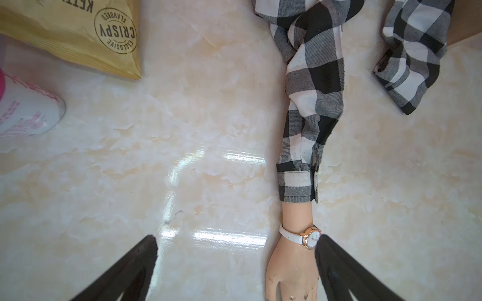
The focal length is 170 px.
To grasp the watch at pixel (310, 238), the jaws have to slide right.
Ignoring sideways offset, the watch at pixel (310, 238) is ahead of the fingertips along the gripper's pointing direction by 101 mm.
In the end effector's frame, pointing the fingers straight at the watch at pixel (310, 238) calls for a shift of 104 mm right and 133 mm down.
